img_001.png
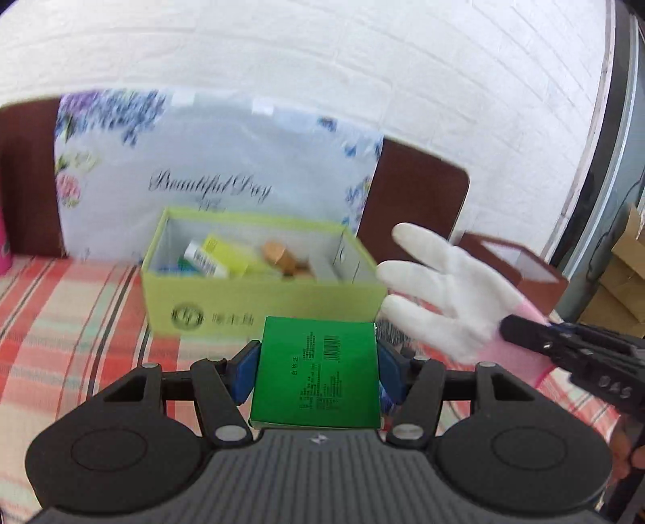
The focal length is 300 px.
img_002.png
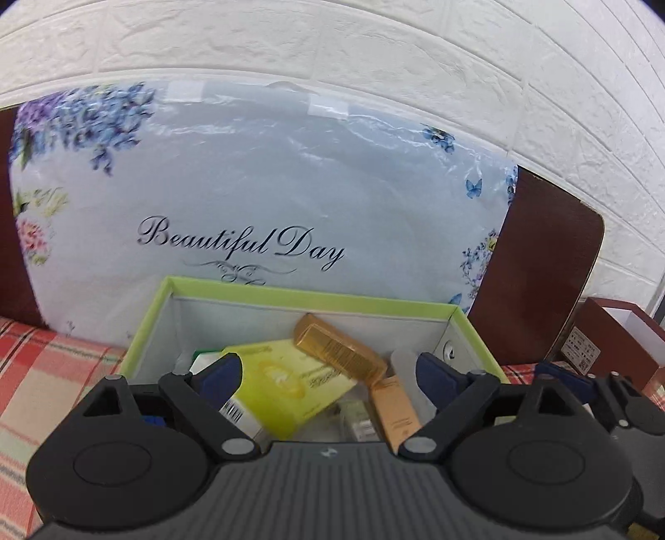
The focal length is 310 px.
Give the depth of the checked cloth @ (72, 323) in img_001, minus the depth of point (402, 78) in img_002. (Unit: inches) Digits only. 2.2
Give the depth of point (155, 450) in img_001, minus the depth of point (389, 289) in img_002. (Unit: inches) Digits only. -9.1
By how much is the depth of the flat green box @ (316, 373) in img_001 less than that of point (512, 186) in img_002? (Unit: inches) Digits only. 4.6
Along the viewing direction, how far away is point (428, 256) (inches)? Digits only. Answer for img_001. 8.5
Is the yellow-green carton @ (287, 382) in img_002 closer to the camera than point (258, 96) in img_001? Yes.
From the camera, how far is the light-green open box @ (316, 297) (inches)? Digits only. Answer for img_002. 10.5
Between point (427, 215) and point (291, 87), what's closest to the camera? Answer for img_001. point (291, 87)
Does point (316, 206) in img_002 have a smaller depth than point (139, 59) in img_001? Yes.
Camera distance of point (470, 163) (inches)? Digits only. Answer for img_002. 9.1
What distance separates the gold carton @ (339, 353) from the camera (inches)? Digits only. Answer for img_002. 10.1
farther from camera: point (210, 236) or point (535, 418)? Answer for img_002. point (210, 236)
